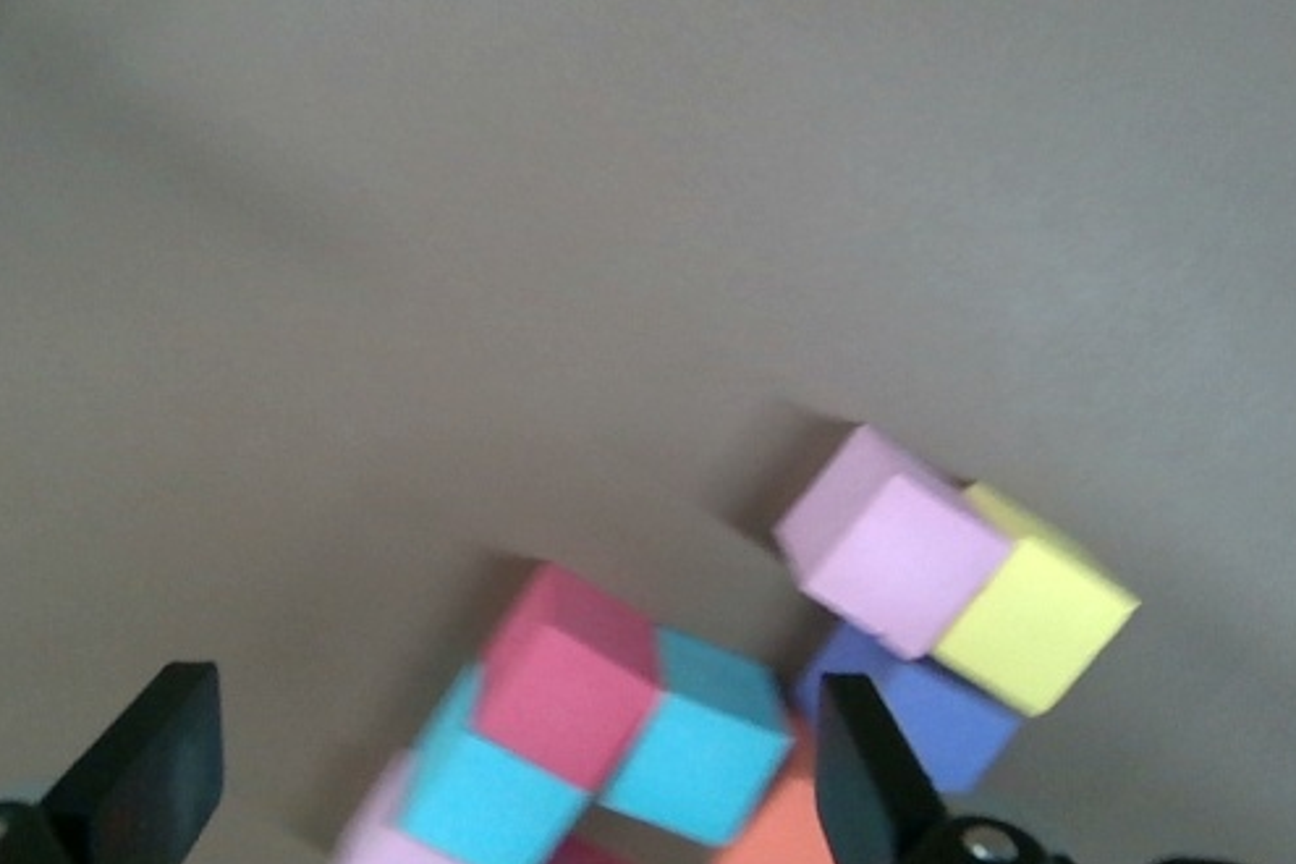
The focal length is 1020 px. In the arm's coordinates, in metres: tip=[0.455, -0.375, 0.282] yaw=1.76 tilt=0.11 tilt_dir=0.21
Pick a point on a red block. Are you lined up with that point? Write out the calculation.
Red block: at (577, 684)
Where the gripper would land: (559, 351)
Offset right in the picture ≈ 0.006 m
Offset up in the picture ≈ -0.130 m
Picture right, in the arm's axes = (cos(yaw), sin(yaw)) = (cos(1.76), sin(1.76)) = (-0.188, 0.982)
Picture up, in the arm's axes = (-sin(yaw), cos(yaw)) = (-0.982, -0.188)
Move = offset right × picture right + offset up × picture up = 0.006 × (-0.188, 0.982) + (-0.130) × (-0.982, -0.188) = (0.127, 0.030) m
Goal = tip + move = (0.455, -0.375) + (0.127, 0.030) = (0.582, -0.345) m
Distance to move = √(0.127² + 0.030²) = 0.130 m
Lined up (within 0.02 m)? 0.130 ≥ 0.02, so no
